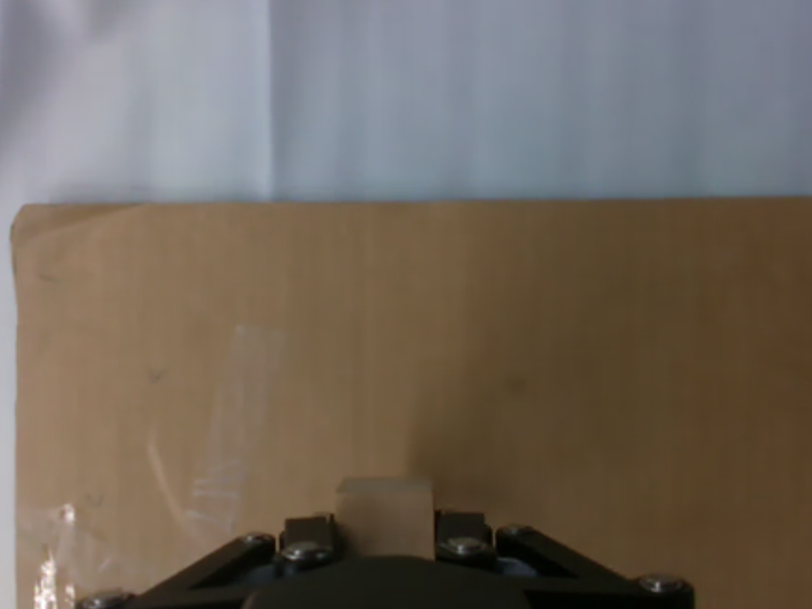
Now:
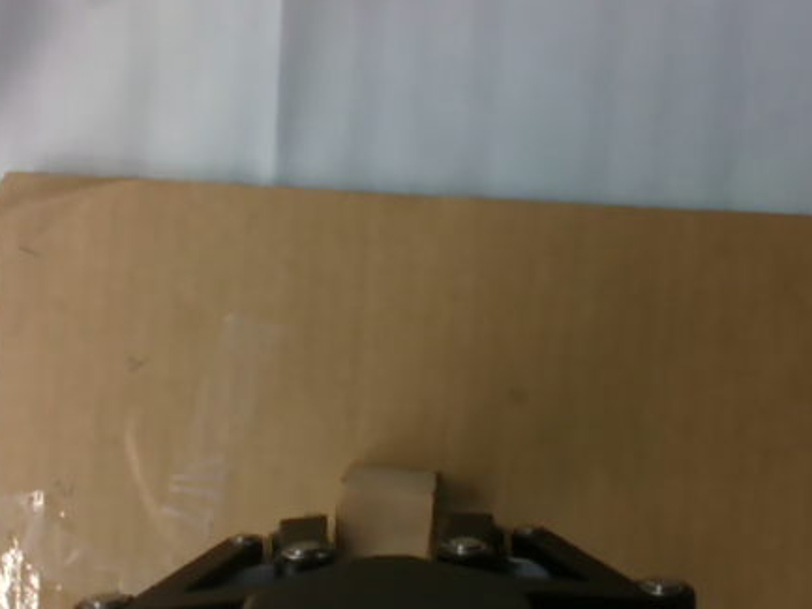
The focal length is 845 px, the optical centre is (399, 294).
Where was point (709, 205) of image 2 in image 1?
[681, 192]
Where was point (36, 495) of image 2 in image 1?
[67, 509]
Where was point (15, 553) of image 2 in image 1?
[51, 565]
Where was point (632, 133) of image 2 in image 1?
[605, 131]
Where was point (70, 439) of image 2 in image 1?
[95, 452]
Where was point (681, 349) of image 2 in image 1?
[664, 329]
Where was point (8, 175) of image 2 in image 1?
[24, 207]
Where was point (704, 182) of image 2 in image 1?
[675, 172]
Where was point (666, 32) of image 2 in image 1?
[630, 34]
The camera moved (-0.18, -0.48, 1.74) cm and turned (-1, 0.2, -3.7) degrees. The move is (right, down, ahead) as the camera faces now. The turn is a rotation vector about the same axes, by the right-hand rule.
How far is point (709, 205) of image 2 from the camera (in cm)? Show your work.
In image 1: (681, 192)
Lens distortion: small
With the camera's turn undone = (681, 192) rotated by (1, -0.2, 3.7) degrees = (685, 195)
Shift in x = 685 - 709 = -24 px
Pixels from centre = 685 - 399 = 286 px
Depth = (focal length * move right - pixels from centre * move ahead) / shift = (845 * (-0.18) - 286 * 1.74) / (-24) = (-152.1 - 497.64) / (-24) = -649.74 / (-24) = 27.1 cm
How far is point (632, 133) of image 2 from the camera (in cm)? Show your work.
In image 1: (605, 131)
Lens distortion: small
With the camera's turn undone = (605, 131) rotated by (1, -0.2, 3.7) degrees = (613, 129)
Shift in x = 613 - 632 = -19 px
Pixels from centre = 613 - 399 = 214 px
Depth = (focal length * move right - pixels from centre * move ahead) / shift = (845 * (-0.18) - 214 * 1.74) / (-19) = (-152.1 - 372.36) / (-19) = -524.46 / (-19) = 27.6 cm
